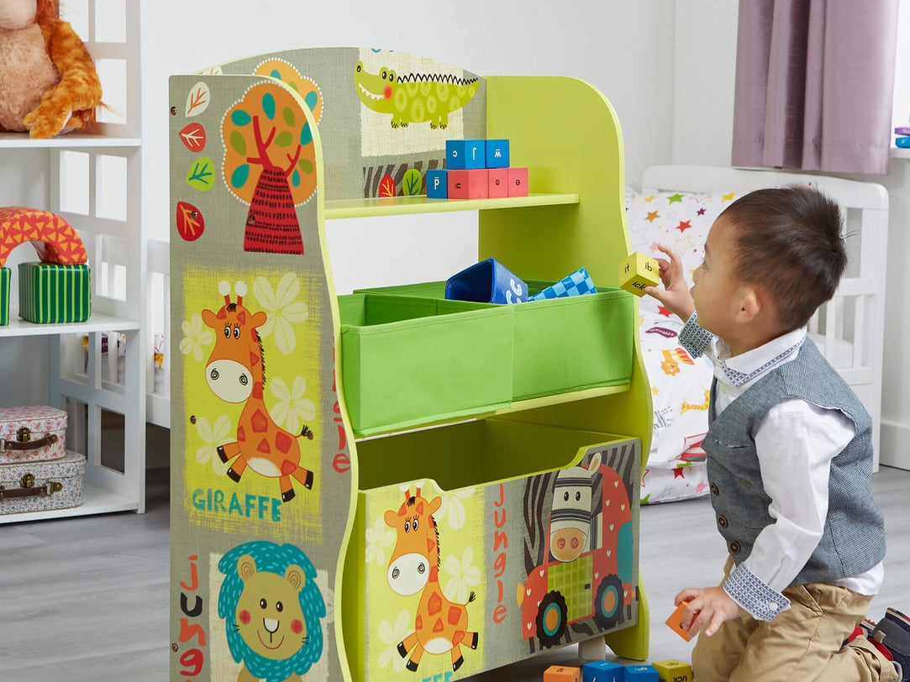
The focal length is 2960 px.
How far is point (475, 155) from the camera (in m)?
3.714
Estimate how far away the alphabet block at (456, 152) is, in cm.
370.4
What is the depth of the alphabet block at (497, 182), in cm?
371.6
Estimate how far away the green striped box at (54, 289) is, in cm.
445.7
